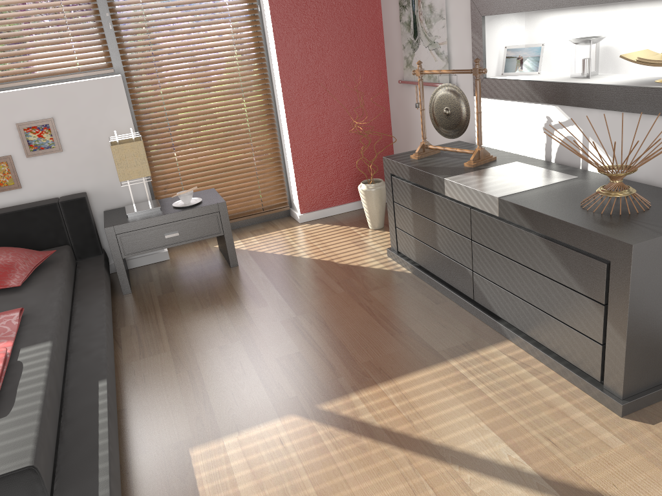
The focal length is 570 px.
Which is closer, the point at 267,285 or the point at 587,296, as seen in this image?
the point at 587,296

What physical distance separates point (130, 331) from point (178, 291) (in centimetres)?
46

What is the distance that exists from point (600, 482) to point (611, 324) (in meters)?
0.49

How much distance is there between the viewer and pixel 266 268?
11.4 ft

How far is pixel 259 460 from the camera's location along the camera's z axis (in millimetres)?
1924

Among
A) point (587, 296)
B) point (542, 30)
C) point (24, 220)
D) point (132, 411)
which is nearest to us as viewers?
point (587, 296)

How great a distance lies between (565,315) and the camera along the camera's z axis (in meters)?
2.07

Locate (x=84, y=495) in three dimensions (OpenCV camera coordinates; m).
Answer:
(-0.69, 0.69, 1.61)

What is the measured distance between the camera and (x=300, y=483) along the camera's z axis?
5.91ft

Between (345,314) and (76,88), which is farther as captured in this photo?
(76,88)

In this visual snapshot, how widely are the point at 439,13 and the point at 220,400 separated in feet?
8.08

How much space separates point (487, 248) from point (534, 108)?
826 millimetres

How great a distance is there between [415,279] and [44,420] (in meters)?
1.91

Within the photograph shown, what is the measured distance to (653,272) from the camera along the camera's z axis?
5.82ft

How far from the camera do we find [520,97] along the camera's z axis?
9.29ft

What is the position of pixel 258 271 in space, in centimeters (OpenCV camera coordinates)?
(-44, 14, 346)

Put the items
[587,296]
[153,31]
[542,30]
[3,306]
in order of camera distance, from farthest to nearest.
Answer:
1. [153,31]
2. [542,30]
3. [3,306]
4. [587,296]

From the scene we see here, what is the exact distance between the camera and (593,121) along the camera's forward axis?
246cm

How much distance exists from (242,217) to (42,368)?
231 cm

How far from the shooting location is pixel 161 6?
364 cm

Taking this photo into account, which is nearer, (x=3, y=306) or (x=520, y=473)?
(x=520, y=473)

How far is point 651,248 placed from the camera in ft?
5.70

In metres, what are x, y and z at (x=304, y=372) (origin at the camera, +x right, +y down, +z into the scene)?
(-0.11, 0.52, 2.38)
